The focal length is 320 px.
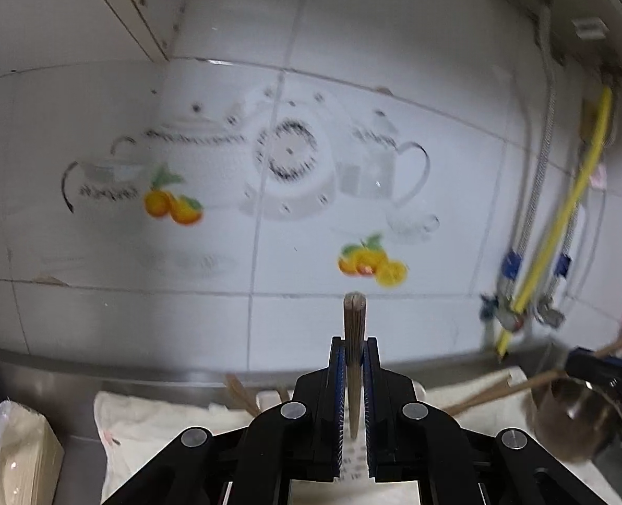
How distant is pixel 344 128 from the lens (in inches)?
13.10

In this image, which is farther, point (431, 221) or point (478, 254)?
point (478, 254)

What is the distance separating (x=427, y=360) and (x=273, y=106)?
0.422 metres

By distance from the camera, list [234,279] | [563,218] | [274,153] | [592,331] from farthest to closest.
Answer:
[592,331], [563,218], [234,279], [274,153]

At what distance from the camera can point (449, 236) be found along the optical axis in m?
0.412

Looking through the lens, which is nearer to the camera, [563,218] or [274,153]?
[274,153]

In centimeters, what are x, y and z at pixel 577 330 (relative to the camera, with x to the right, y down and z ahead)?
(57.3, 16.7, 50.4)

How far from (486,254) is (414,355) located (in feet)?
0.638

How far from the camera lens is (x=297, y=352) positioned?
404mm

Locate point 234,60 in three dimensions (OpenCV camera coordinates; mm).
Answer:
(-84, -196, 281)

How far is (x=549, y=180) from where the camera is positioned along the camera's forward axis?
1.432 ft

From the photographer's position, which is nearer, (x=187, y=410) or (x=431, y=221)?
(x=187, y=410)

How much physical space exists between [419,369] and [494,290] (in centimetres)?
18.6

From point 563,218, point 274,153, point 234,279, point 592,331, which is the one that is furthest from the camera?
point 592,331

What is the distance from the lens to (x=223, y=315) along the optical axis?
36.2cm

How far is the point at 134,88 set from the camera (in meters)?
0.262

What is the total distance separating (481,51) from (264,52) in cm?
29.7

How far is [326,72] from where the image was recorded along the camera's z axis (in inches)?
12.15

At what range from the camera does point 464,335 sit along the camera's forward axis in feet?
1.581

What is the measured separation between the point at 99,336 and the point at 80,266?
3.55 inches

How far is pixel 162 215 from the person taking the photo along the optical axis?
1.020ft

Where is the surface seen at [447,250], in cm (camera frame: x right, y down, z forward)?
(18.8, -0.4, 41.8)

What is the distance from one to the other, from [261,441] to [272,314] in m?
0.320
